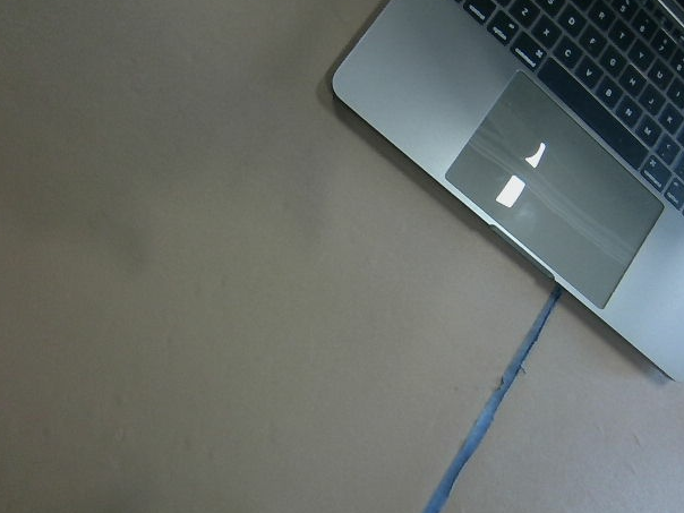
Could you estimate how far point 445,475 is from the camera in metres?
0.312

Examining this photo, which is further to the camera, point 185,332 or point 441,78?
point 441,78

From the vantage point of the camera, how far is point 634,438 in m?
0.345

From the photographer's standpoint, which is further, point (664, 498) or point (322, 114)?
point (664, 498)

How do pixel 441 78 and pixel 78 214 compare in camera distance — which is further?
pixel 441 78

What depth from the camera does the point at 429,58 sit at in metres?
0.310

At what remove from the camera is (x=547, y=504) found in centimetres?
32.8

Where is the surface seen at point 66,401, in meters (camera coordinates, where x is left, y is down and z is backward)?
(0.137, 0.072, -0.263)

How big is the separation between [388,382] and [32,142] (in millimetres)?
225

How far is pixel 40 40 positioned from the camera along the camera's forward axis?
262mm

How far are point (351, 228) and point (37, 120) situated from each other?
0.168 m

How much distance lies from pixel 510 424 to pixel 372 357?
0.100 m

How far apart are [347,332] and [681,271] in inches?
9.25

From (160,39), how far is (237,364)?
0.175 metres

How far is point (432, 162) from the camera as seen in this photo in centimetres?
30.9

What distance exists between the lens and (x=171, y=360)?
0.903 feet

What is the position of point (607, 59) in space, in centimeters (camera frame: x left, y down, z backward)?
(-17.3, -12.8, -34.0)

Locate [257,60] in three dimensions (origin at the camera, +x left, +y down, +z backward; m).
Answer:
(0.046, -0.107, -0.288)

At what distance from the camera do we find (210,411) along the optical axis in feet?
0.917

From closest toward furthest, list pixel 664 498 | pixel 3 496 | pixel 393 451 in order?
1. pixel 3 496
2. pixel 393 451
3. pixel 664 498

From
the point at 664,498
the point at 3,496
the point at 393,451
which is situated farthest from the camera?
the point at 664,498

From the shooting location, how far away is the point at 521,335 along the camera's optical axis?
32.5cm

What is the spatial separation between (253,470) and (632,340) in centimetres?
25.2
